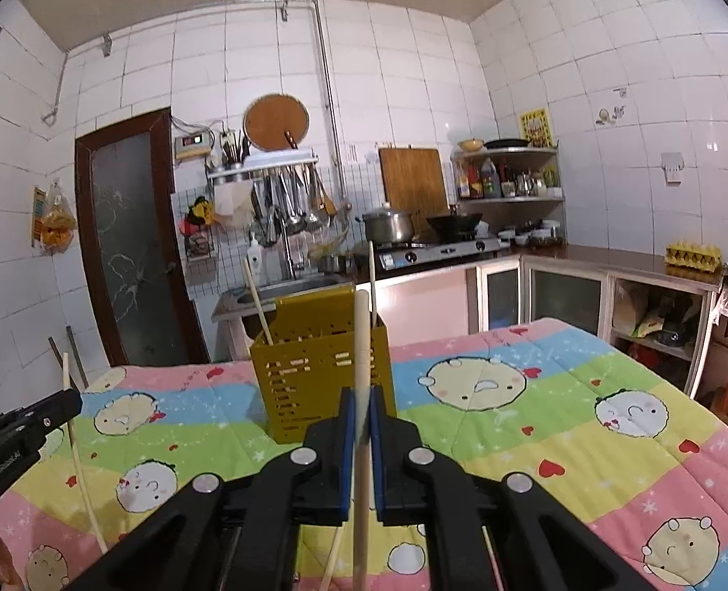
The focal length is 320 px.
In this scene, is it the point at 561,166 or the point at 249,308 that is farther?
the point at 561,166

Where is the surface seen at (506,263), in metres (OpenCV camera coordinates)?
(0.748, -0.175, 1.547)

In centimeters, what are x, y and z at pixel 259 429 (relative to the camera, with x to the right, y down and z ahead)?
(-13.8, 17.5, 37.7)

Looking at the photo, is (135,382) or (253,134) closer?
(135,382)

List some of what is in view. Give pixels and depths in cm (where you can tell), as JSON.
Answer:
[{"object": "wooden chopstick", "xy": [361, 345], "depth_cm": 13.3}, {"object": "loose chopstick", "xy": [325, 587]}]

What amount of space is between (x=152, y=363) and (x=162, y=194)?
37.90 inches

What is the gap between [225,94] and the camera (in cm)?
141.7

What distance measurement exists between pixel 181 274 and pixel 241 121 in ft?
2.991

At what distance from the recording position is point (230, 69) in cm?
139.0

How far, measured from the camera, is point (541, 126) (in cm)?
172.0

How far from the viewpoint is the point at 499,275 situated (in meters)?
1.543

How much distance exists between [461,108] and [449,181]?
62.6 centimetres

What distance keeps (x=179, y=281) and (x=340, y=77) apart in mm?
1538

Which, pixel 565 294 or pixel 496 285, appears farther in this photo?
pixel 496 285

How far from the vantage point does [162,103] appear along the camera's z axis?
1.287 metres

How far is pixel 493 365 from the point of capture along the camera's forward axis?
447 mm

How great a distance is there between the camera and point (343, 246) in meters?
1.768

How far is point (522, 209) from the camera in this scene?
203.8 centimetres
